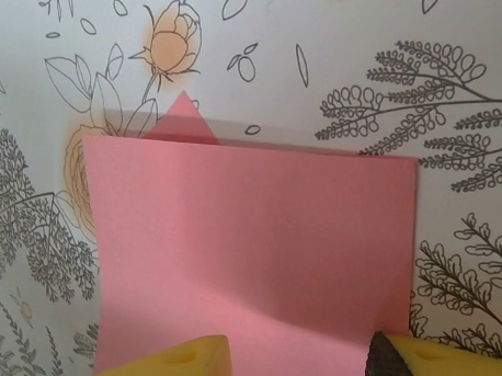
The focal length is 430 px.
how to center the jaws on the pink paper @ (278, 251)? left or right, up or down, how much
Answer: left by 0.3 in, up by 0.7 in
